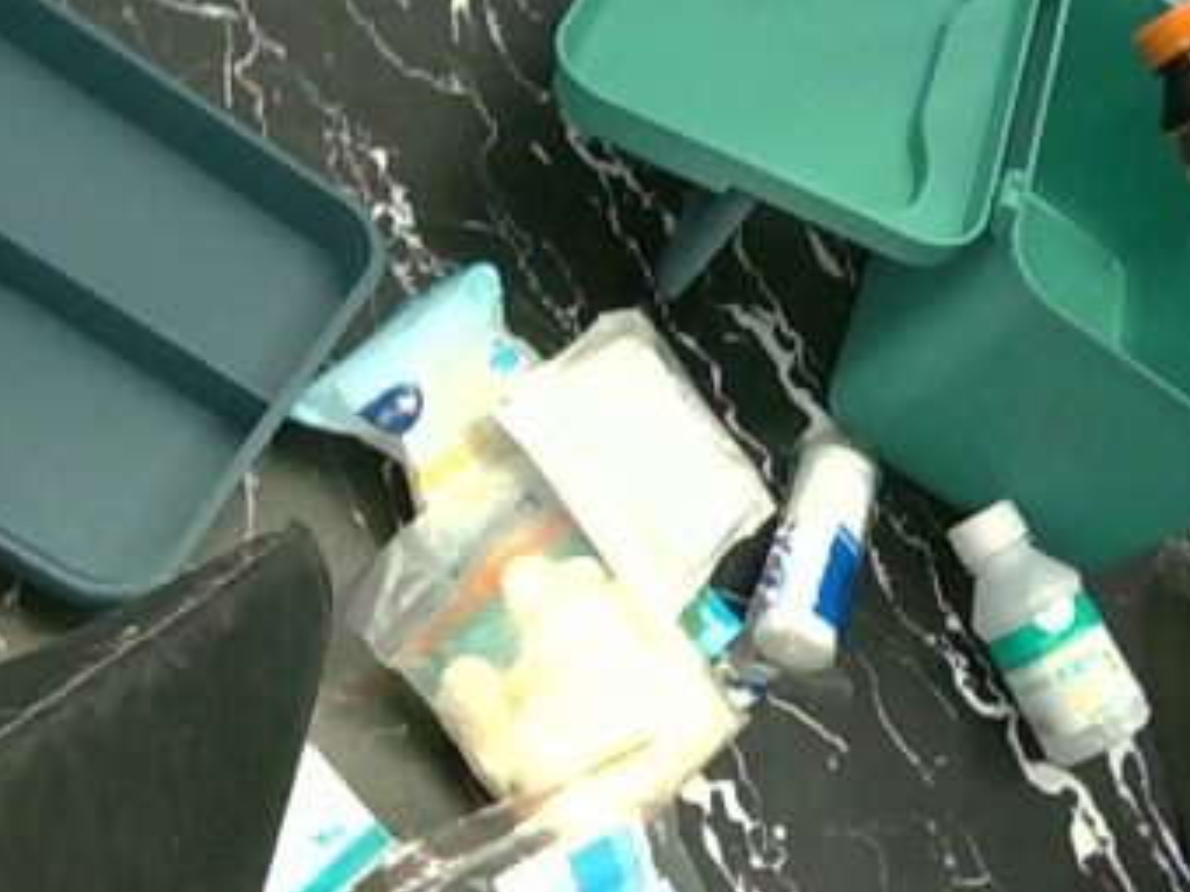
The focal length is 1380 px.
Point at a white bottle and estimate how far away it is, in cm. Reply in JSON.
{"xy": [1058, 659], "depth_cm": 51.1}
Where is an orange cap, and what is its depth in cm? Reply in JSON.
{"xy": [1181, 29], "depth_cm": 53.0}
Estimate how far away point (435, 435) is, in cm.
42.2
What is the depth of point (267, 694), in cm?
13.3
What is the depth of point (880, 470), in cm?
52.1
